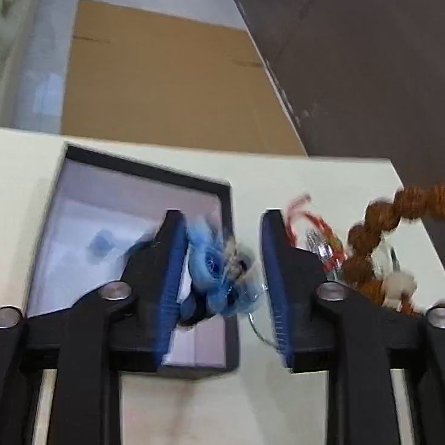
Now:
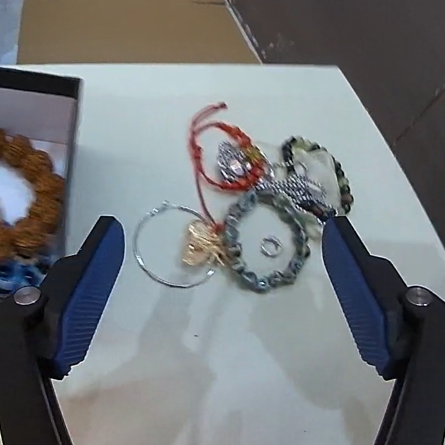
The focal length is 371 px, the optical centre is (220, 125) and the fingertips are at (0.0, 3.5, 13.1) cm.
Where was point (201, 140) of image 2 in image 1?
[294, 227]
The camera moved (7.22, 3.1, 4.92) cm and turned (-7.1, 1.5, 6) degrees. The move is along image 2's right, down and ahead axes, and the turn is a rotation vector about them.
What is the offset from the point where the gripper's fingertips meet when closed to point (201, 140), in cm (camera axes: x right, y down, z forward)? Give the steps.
Match in image 1: (294, 227)
Lens distortion: small
Without the rotation = (294, 227) rotated by (7.1, -1.5, -6) degrees = (290, 171)
Shift in x = 290 − 201 = 89 px
Pixels from centre = 290 − 220 = 70 px
Depth = (focal length × move right − pixels from centre × move ahead) / shift = (371 × 7.22 − 70 × 4.92) / 89 = (2678.62 − 344.4) / 89 = 2334.22 / 89 = 26.2 cm
Right of the camera = (x − centre x) × depth / focal length = (201 − 220) × 26.2 / 371 = -1.3 cm
Down from the camera = (y − centre y) × depth / focal length = (140 − 125) × 26.2 / 371 = 1.1 cm
Offset = (right, down, depth) − fingertips = (-1.3, 1.1, 26.2) − (0.0, 3.5, 13.1) = (-1.3, -2.4, 13.1) cm
Is that point where the fingertips would close? no
